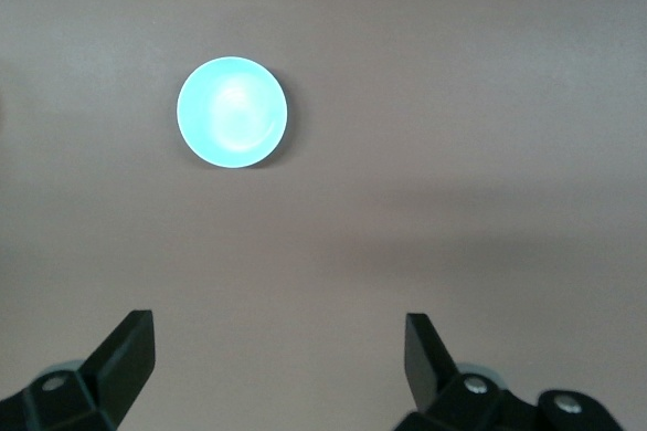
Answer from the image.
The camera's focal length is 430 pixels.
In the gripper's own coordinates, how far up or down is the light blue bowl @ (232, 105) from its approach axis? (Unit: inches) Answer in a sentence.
The gripper should go 4 inches up.
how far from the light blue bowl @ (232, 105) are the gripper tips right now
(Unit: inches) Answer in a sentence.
It's 15 inches.
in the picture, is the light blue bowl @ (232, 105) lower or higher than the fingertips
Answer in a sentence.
The light blue bowl @ (232, 105) is higher in the picture.
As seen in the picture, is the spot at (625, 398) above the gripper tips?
No.
